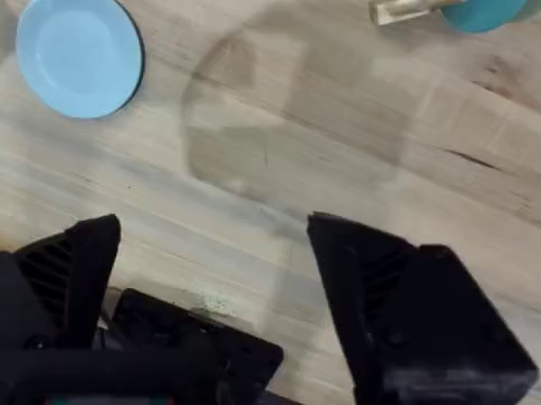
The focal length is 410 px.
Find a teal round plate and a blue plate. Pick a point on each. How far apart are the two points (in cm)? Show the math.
Teal round plate: at (475, 16), depth ~ 27.4 cm
Blue plate: at (79, 51), depth ~ 37.1 cm
Offset across the image ~ 29.5 cm
Depth offset = 37.1 - 27.4 = 9.7 cm
Distance = sqrt(offset across the image**2 + depth offset**2) = sqrt(29.5**2 + 9.7**2) = 31.1 cm
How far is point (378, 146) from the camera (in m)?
0.385
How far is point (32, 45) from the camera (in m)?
0.372
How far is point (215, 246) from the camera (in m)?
0.440
